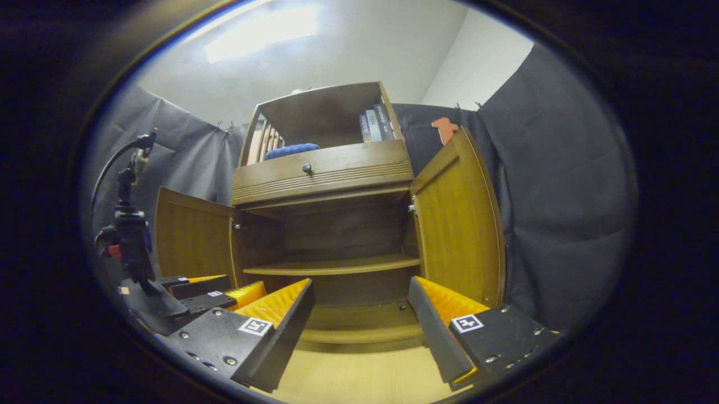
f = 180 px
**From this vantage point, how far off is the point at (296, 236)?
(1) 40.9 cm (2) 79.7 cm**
(2) 79.7 cm

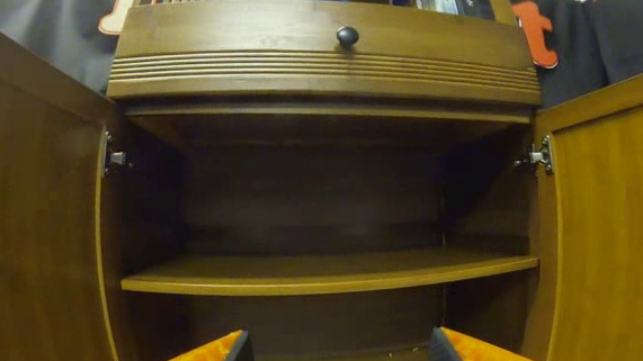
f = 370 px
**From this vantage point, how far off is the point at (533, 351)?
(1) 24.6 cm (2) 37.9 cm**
(2) 37.9 cm

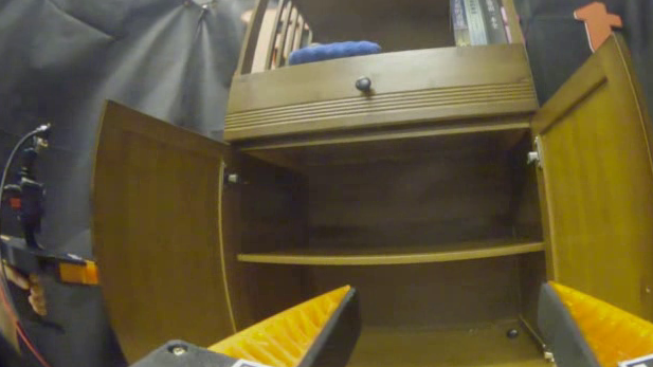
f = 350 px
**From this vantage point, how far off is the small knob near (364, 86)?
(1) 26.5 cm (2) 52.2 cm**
(2) 52.2 cm

